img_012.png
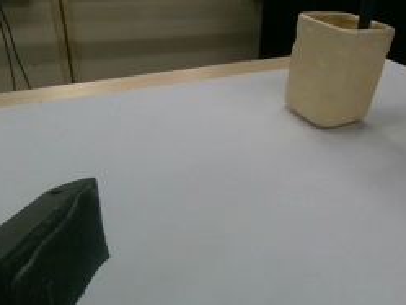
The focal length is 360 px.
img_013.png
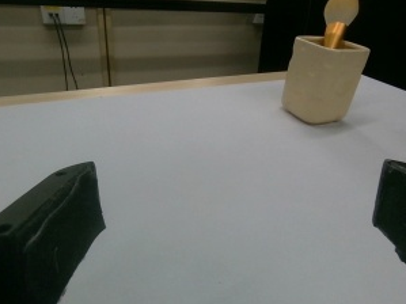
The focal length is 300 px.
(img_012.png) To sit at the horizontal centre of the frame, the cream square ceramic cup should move left.
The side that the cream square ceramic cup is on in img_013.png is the right.
